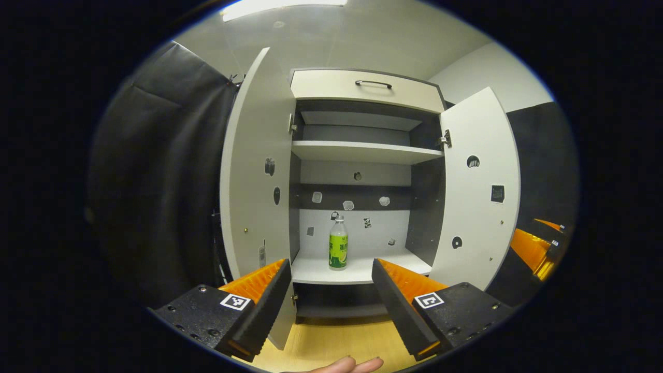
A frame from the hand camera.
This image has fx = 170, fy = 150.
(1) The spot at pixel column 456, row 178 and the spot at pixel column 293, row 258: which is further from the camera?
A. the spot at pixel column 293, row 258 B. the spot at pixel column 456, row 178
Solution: A. the spot at pixel column 293, row 258
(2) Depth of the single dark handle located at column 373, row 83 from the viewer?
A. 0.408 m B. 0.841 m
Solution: A. 0.408 m
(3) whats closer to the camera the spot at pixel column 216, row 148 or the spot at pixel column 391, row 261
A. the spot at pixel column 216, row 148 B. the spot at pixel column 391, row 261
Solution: B. the spot at pixel column 391, row 261
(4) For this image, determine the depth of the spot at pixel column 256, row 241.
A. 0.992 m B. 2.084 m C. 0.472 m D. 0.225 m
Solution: D. 0.225 m
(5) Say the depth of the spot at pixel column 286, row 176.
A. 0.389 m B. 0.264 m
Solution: A. 0.389 m
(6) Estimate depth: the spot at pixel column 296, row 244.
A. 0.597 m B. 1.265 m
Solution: A. 0.597 m
